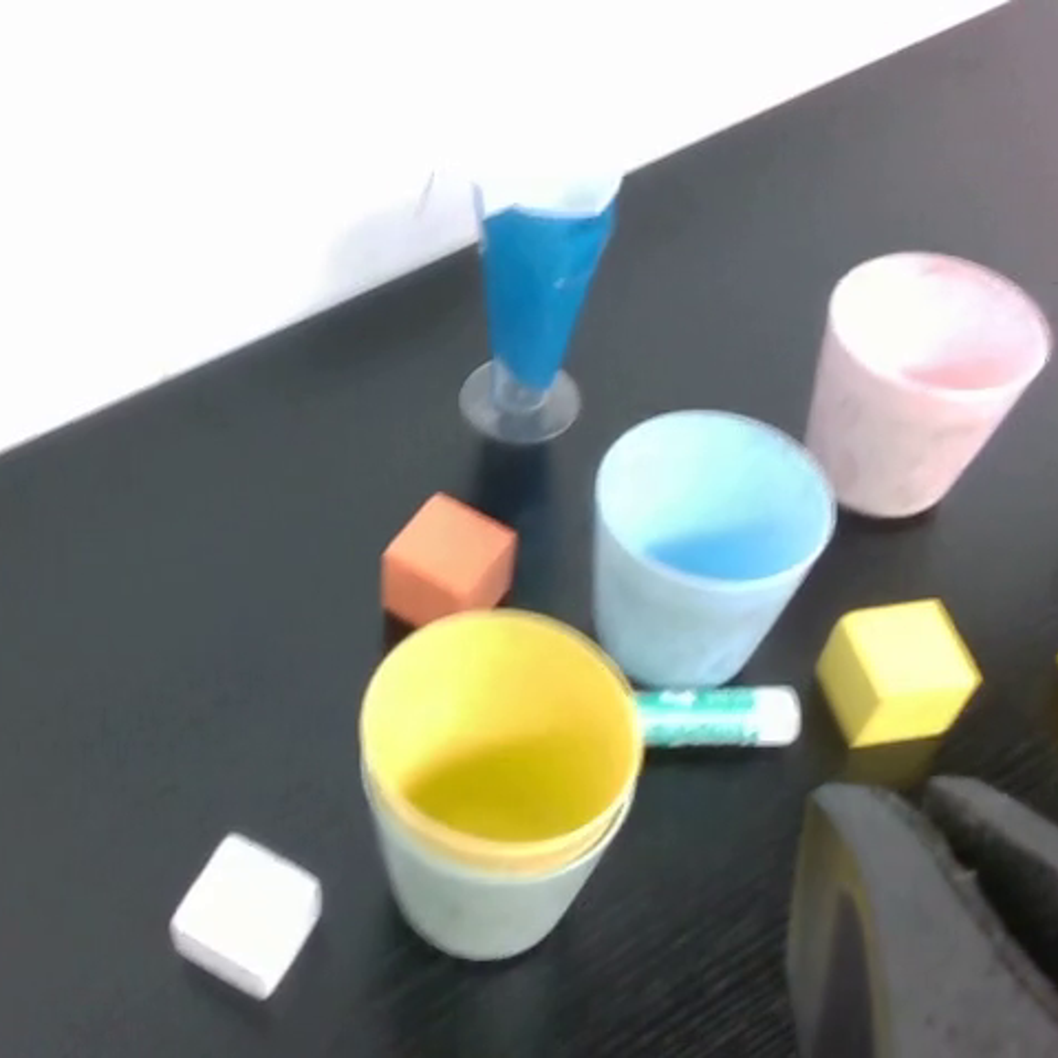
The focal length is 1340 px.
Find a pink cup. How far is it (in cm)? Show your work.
Pixel: (935, 342)
Opposite edges: (830, 320), (986, 438)
Size in the image = sqrt((986 - 830)**2 + (438 - 320)**2) = 196 px
Actual size ~ 7.7 cm
Distance from the camera = focal length * actual size / size in the image = 1340 * 7.7 / 196 = 52.6 cm
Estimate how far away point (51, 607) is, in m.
0.554
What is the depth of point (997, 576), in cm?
56.8
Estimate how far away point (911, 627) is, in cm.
50.1
